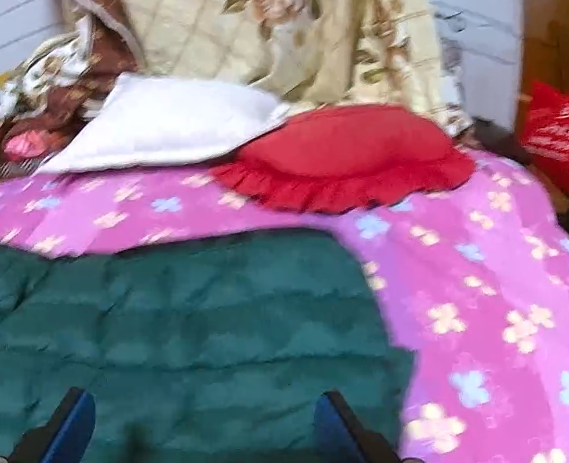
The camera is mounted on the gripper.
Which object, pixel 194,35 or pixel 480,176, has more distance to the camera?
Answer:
Pixel 194,35
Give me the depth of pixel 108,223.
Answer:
~0.420 m
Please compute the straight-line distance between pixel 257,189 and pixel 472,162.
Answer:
~0.379 m
